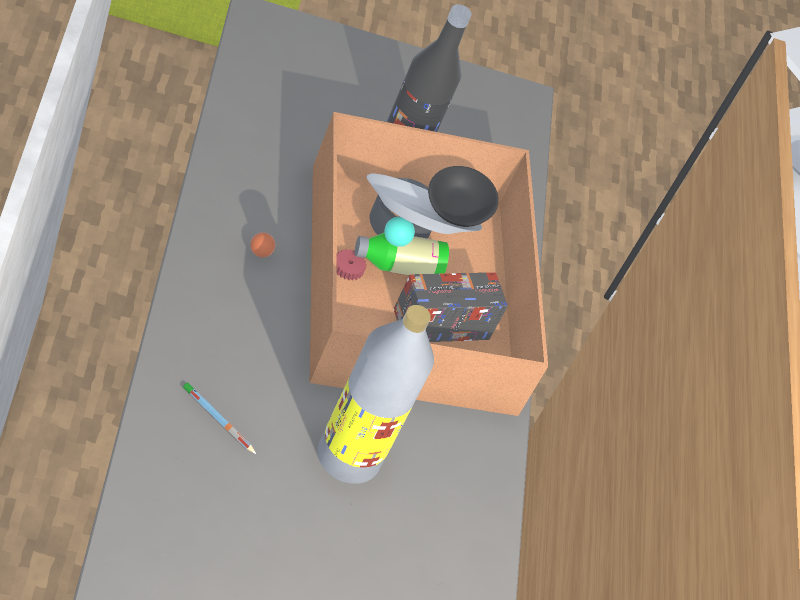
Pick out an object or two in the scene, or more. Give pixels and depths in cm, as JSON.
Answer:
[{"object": "bottle", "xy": [404, 256], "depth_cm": 252.5}]

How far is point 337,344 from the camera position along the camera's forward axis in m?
2.336

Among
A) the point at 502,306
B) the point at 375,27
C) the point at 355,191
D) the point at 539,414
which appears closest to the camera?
the point at 502,306

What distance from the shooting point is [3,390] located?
115.08 inches

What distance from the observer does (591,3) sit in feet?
15.118

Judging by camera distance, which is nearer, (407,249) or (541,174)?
(407,249)

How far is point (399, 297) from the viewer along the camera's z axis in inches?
98.37

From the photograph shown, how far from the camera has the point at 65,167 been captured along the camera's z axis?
291.8 cm

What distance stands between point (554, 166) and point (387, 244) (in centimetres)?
172.5

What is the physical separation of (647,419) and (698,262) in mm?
271

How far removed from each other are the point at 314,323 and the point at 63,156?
579mm

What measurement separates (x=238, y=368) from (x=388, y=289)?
0.278 metres

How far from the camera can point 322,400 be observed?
2.390m

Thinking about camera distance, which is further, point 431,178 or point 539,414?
point 539,414

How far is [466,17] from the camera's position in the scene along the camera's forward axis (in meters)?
2.494

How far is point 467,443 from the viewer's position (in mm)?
2417

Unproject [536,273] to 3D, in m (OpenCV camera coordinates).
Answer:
(0.191, -0.037, 2.483)

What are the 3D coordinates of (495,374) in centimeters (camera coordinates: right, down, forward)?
(12.9, 10.1, 239.5)
